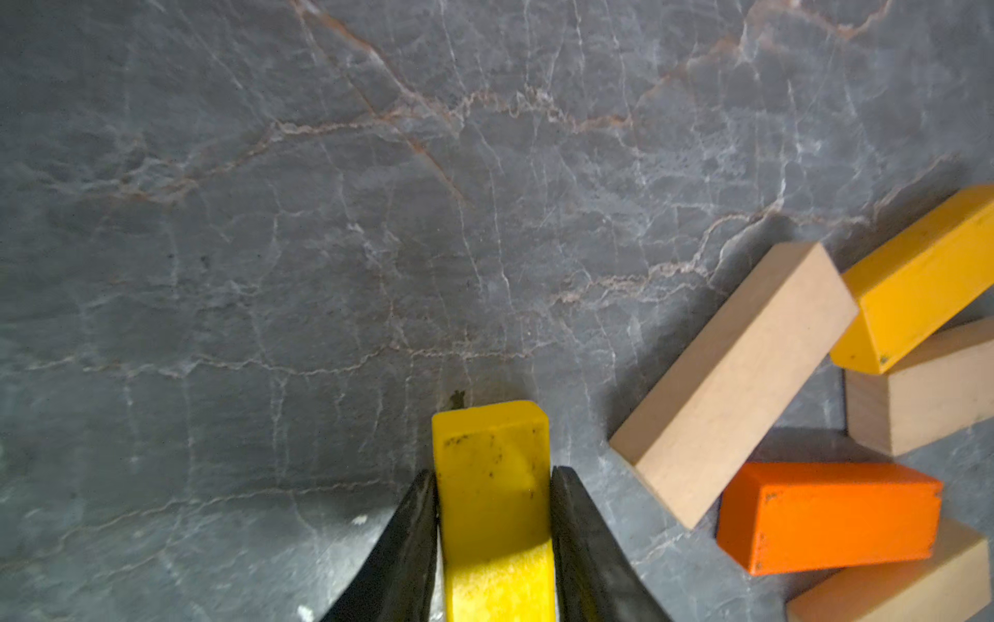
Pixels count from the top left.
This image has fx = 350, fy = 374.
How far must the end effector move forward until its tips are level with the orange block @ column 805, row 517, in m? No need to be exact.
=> 0.01
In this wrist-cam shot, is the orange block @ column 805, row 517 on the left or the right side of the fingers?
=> right
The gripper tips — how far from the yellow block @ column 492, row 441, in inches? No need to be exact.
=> 1
